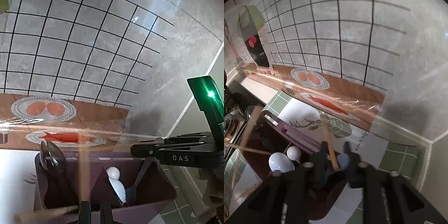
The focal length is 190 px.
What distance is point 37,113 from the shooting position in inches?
12.56

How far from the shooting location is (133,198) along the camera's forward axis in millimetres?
303

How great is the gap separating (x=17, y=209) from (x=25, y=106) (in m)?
0.169

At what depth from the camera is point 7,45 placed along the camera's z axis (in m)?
0.235

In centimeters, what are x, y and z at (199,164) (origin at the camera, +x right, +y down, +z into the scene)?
(9.6, 5.2, 18.6)

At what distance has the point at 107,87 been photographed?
34.2 cm

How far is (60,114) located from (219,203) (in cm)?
29.6

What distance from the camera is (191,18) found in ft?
1.010

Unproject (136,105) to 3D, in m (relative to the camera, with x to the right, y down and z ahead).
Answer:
(0.049, -0.013, 0.391)

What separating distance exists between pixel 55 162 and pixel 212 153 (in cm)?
16.8

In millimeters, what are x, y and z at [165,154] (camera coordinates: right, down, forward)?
(62, 47, 211)

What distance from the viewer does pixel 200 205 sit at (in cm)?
34.1

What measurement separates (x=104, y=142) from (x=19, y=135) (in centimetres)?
17.6

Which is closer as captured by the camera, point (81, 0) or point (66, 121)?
point (81, 0)

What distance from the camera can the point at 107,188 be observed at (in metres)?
0.241

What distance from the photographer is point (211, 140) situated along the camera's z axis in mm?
217

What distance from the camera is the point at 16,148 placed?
32.3 cm

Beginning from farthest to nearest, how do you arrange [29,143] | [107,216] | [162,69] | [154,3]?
[162,69] → [29,143] → [154,3] → [107,216]

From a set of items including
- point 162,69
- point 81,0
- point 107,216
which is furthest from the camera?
point 162,69

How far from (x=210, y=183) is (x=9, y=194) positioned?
0.299 metres

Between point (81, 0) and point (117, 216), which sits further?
point (81, 0)

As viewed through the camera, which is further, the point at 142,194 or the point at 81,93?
the point at 81,93

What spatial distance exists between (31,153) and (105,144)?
0.506 ft
